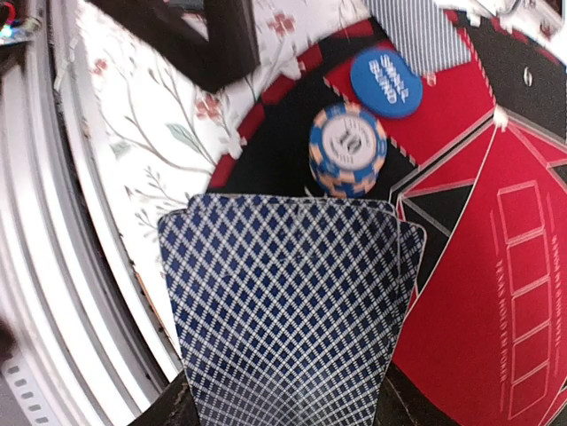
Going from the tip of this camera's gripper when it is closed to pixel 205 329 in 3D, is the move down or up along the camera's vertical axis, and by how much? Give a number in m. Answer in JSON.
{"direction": "up", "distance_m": 0.026}

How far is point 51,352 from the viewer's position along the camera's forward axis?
14.6cm

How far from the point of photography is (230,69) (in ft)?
0.219

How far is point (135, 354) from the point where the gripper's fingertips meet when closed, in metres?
0.124

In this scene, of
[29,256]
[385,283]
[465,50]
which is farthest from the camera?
[465,50]

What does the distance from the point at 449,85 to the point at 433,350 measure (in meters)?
0.173

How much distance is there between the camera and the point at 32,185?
15.6 centimetres

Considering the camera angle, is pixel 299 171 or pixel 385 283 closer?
pixel 385 283

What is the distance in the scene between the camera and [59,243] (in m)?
0.156

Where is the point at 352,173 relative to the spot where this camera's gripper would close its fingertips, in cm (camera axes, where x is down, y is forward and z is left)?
(-7.1, 5.1, -3.1)

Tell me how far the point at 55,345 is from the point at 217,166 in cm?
16.3

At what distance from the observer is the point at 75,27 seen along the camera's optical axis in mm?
169

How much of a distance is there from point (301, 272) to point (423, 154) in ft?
0.464

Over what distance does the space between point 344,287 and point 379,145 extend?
104 millimetres

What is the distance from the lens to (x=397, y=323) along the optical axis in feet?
0.212

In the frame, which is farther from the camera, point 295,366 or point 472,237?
point 472,237

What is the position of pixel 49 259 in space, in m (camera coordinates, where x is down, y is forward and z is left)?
(0.031, 0.153, 0.153)

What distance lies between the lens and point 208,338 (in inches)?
2.47

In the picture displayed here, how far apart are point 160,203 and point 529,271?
0.250 m

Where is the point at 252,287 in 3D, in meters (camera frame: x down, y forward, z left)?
(0.016, 0.061, 0.007)

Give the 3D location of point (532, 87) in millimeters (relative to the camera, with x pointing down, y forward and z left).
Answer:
(-104, 180, -208)

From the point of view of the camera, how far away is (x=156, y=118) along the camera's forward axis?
0.164 meters

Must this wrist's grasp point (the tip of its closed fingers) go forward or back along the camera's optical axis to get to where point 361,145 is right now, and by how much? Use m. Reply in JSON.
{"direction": "forward", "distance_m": 0.052}

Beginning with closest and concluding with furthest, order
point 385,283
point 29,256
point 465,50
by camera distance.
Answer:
point 385,283 < point 29,256 < point 465,50

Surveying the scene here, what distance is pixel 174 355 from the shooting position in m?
0.172

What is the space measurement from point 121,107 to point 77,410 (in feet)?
0.681

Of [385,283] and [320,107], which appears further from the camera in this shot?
[320,107]
